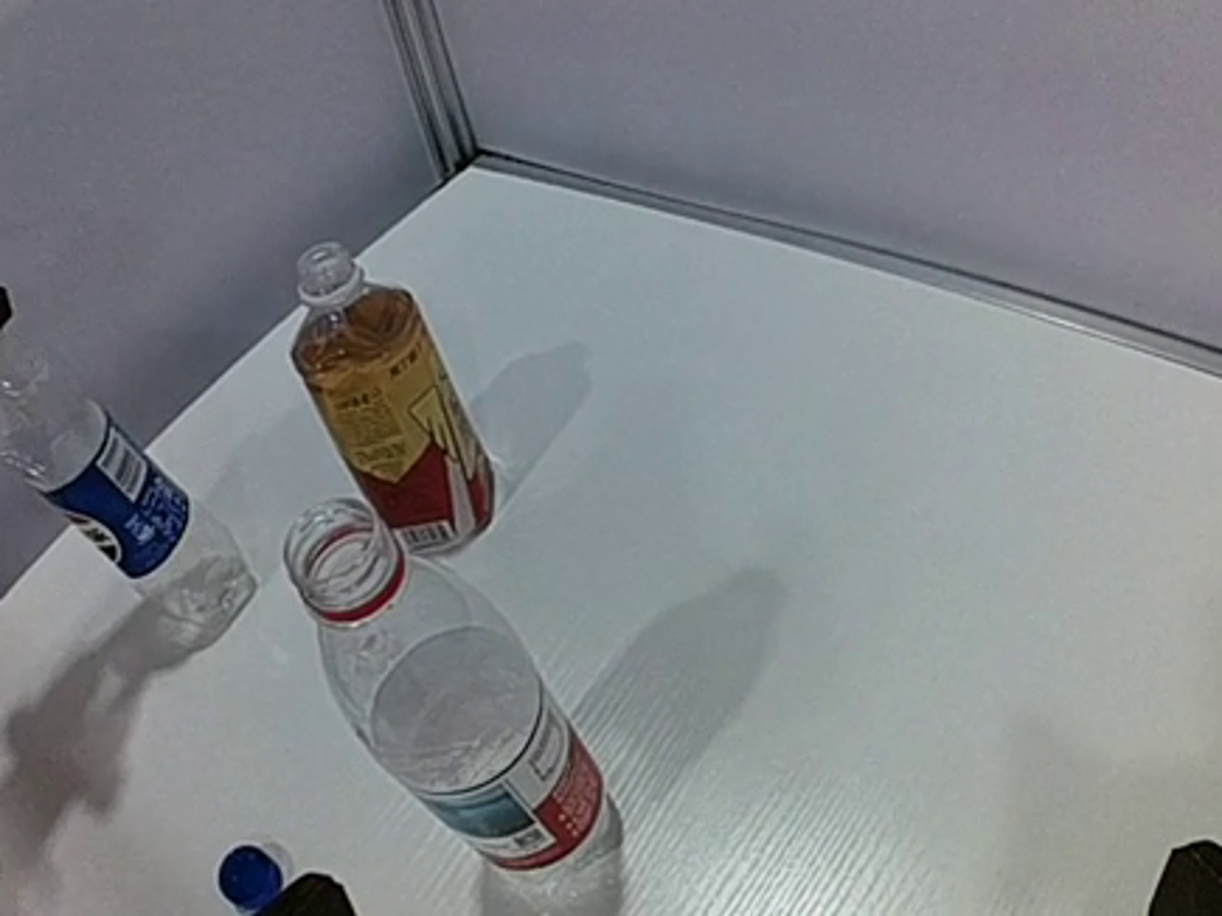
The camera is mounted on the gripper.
From the amber bottle at <394, 414> to the blue cap at <251, 875>: what is the 3D move in camera-relative left/right, up/down and forward/back? [cm] Use signs: + is left and down and forward. 6.0, 22.5, -8.4
Assuming the camera doesn't move, which way should the blue label bottle at <99, 490> be pushed sideways so it sits in the horizontal centre of the image? right
Which side of the red-white label bottle at <464, 723> is the blue label bottle at <99, 490> on in the image, left or right? left
From what you can see, is the amber bottle at <394, 414> narrow enough to fit between fingers opened to 4 centimeters? Return a boolean. False
